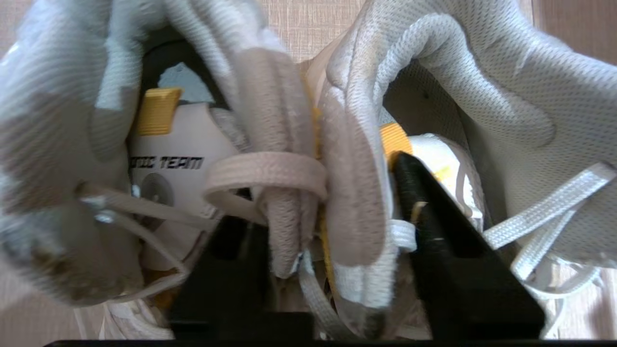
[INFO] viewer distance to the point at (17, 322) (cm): 18.0
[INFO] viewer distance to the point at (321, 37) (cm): 20.4
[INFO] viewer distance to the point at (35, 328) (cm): 18.1
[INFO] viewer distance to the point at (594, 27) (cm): 23.1
